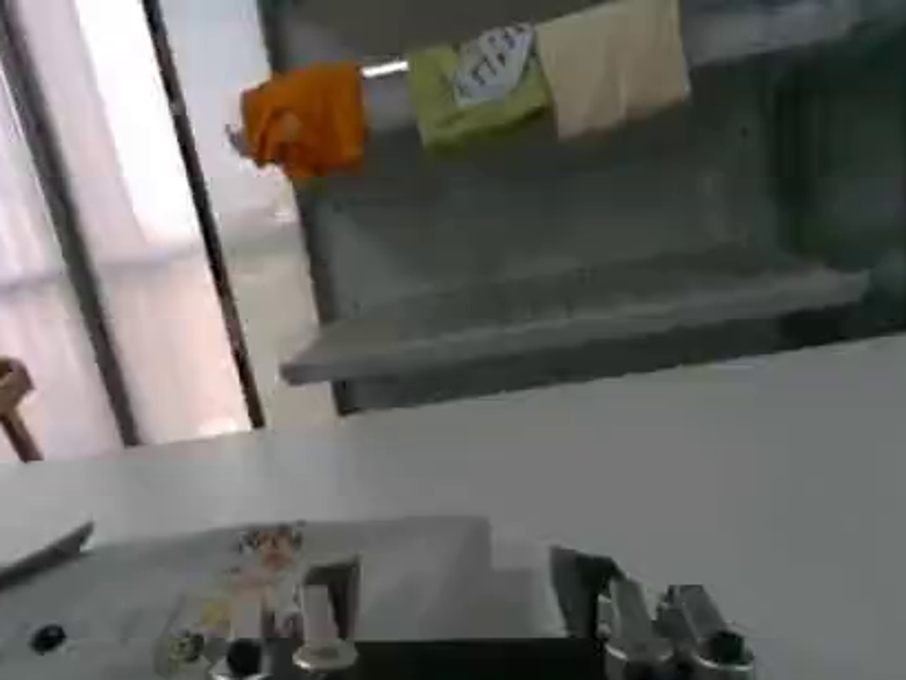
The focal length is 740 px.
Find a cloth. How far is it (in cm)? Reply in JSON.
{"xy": [608, 49], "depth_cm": 100.5}
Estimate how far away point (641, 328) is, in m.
1.104
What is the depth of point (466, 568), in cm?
31.7
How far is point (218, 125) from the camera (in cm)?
166.4
